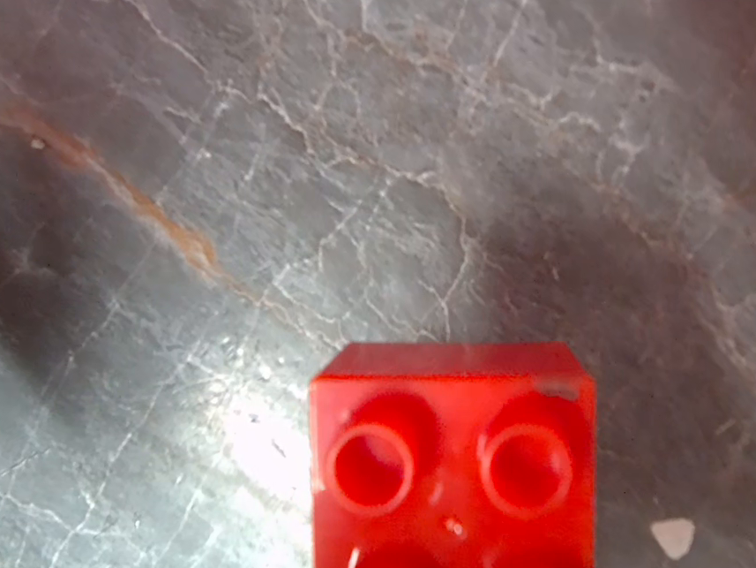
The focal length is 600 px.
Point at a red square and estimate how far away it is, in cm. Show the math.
Position in the image: (452, 434)
Opposite edges: (313, 511), (594, 511)
Apparent size = 594 - 313 = 281 px
Real size ~ 3.1 cm
Distance from the camera = focal length * real size / apparent size = 600 * 3.1 / 281 = 6.6 cm
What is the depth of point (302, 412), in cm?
12.7
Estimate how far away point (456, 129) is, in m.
0.122
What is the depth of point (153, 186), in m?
0.124
